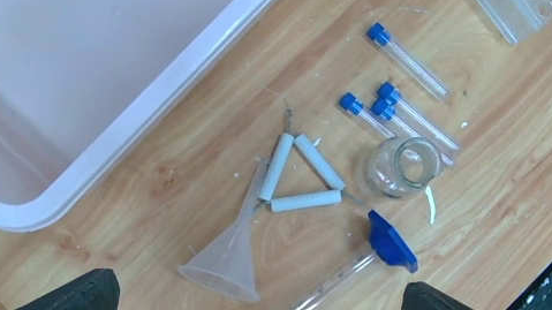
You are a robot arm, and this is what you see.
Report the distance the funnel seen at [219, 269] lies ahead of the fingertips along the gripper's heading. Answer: 120 millimetres
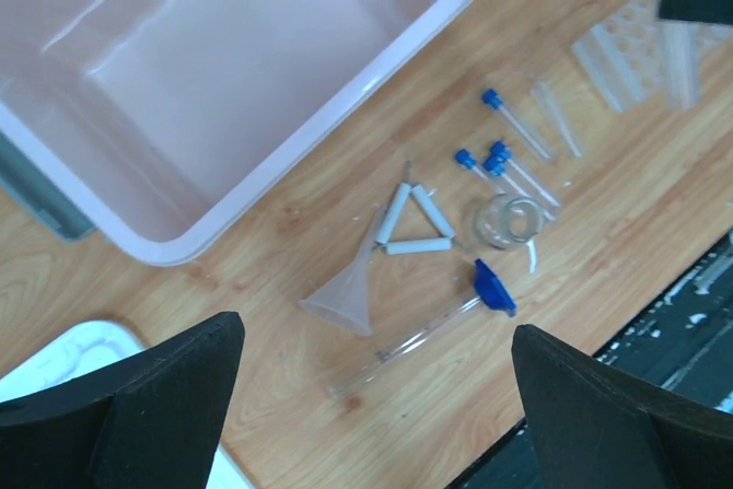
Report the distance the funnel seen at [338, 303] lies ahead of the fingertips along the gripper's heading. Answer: 131 millimetres
